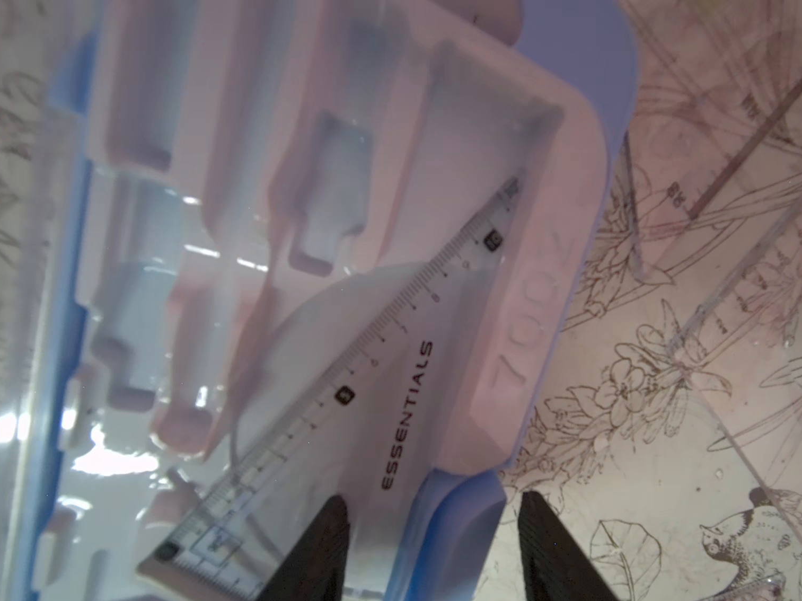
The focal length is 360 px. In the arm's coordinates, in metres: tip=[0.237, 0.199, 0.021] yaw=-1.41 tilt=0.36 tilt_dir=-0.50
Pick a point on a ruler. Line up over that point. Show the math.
Ruler: pixel (222, 553)
Spot straight below the gripper: (436, 515)
Gap right in the picture ≈ -0.057 m
Gap up in the picture ≈ -0.013 m
Picture right, in the arm's axes = (cos(yaw), sin(yaw)) = (cos(-1.41), sin(-1.41)) = (0.160, -0.987)
Picture up, in the arm's axes = (-sin(yaw), cos(yaw)) = (0.987, 0.160)
Move = gap right · picture right + gap up · picture up = -0.057 · (0.160, -0.987) + (-0.013) · (0.987, 0.160) = (-0.022, 0.054) m
Target = tip + move = (0.237, 0.199) + (-0.022, 0.054) = (0.215, 0.253) m
Length of the move = √((-0.022)² + 0.054²) = 0.058 m
Already lined up (within 0.02 m)? 0.058 ≥ 0.02, so no
